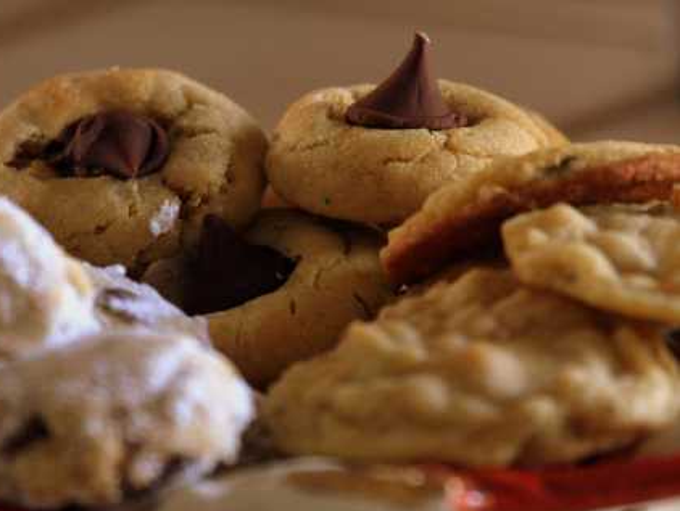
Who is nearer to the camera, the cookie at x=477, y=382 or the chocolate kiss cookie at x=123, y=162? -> the cookie
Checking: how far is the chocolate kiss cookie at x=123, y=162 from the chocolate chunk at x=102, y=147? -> 0.5 centimeters
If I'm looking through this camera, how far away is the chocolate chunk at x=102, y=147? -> 36.2 centimeters
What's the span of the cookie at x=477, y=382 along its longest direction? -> 5.7 centimeters
